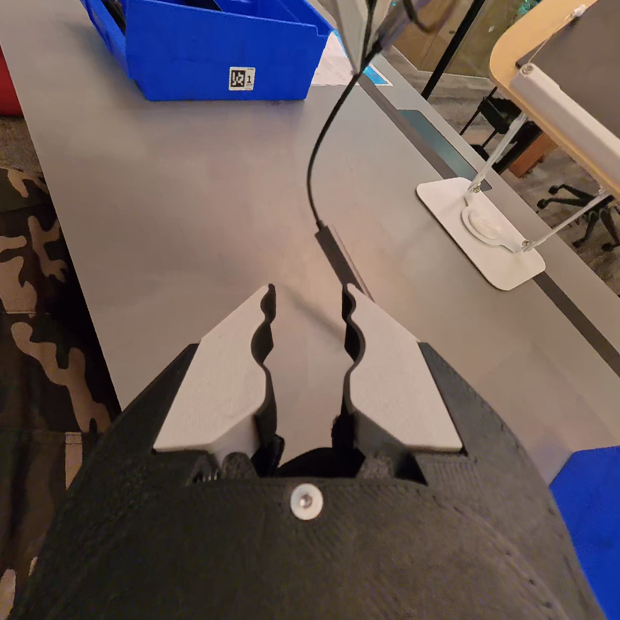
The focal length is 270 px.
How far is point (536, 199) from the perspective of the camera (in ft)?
7.325

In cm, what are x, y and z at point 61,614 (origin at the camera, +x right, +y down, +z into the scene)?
(-3.5, 4.3, 3.8)

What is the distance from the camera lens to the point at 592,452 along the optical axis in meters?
0.287

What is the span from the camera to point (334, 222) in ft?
1.221

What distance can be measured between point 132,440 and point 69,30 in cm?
61.8

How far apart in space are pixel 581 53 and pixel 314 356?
467 mm

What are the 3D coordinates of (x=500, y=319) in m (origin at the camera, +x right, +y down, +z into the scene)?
(0.264, 0.013, 0.380)

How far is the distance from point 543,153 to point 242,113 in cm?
271.9

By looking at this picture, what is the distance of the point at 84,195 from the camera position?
0.279 m

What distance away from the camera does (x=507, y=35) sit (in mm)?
358

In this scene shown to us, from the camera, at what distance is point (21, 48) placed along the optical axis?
13.68 inches

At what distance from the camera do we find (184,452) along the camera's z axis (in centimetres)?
6.2

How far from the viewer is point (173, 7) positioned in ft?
0.989

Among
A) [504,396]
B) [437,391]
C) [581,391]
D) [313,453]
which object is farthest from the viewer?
[581,391]

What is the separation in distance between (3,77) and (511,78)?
1646 millimetres

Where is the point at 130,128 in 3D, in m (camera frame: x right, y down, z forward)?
(-0.223, -0.225, 0.340)

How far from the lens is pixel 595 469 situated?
262mm

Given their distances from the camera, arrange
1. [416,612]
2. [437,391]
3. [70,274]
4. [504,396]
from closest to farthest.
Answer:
1. [416,612]
2. [437,391]
3. [70,274]
4. [504,396]

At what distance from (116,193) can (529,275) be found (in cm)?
58.6

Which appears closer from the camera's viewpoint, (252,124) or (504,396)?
(504,396)

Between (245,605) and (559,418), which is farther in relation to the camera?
(559,418)

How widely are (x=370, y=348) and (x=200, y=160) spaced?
0.367 meters

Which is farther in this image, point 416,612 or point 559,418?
point 559,418
